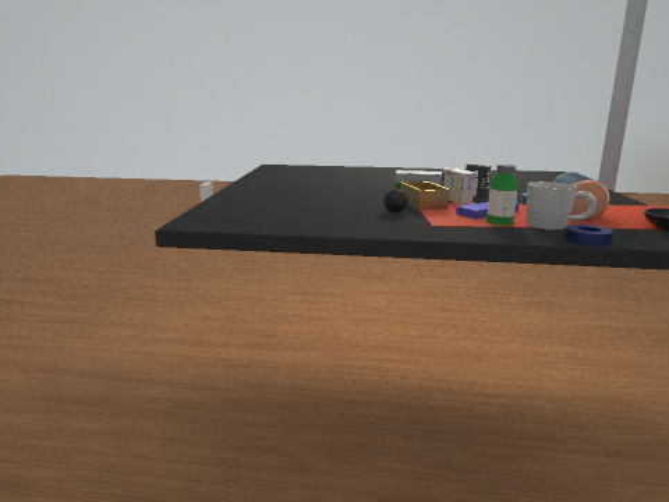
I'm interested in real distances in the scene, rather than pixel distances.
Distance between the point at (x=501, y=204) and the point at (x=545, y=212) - 7 cm
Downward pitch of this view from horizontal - 16 degrees
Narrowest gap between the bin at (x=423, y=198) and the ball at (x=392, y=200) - 3 cm
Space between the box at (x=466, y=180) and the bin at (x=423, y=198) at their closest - 4 cm
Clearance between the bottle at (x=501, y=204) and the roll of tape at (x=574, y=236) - 10 cm
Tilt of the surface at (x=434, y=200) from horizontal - 90 degrees
